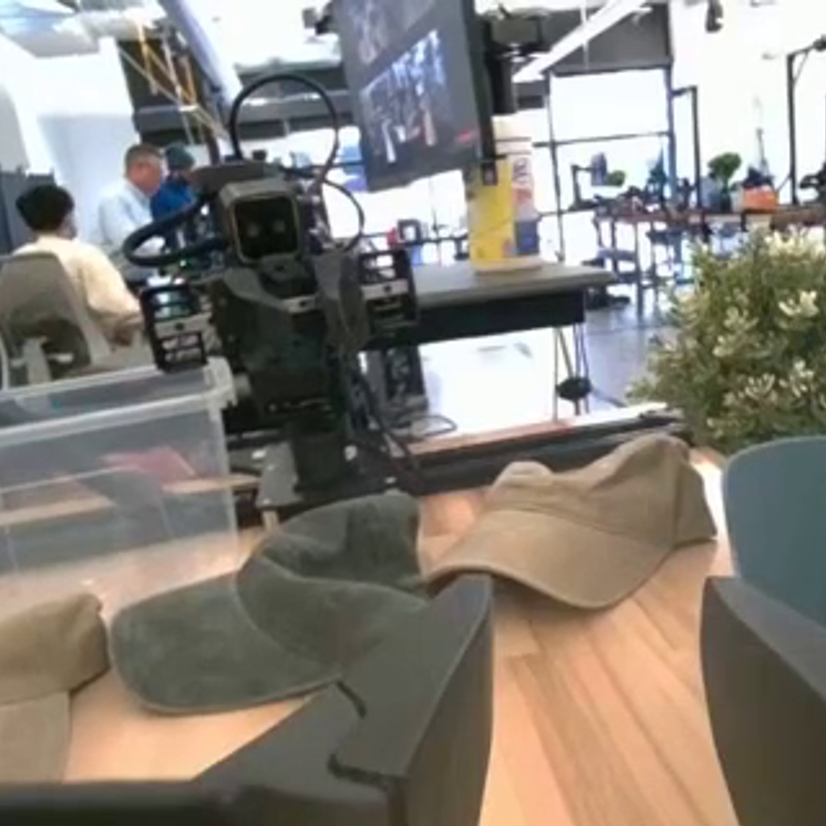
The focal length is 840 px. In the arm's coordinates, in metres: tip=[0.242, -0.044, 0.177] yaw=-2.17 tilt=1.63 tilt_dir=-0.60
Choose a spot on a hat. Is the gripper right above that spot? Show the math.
Hat: at (574, 533)
Where the gripper would land: below the image
Error right in the image ≈ 0.006 m
Error up in the image ≈ 0.422 m
Image right, in the arm's axes = (cos(yaw), sin(yaw)) = (cos(-2.17), sin(-2.17)) = (-0.564, -0.826)
Image up, in the arm's axes = (-sin(yaw), cos(yaw)) = (0.826, -0.564)
Move = error right * image right + error up * image up = 0.006 * (-0.564, -0.826) + 0.422 * (0.826, -0.564) = (0.345, -0.243) m
New position = tip + move = (0.242, -0.044) + (0.345, -0.243) = (0.587, -0.287) m
Length of the move = sqrt(0.345^2 + (-0.243)^2) = 0.422 m
Lined up (within 0.02 m)? 0.422 >= 0.02, so no
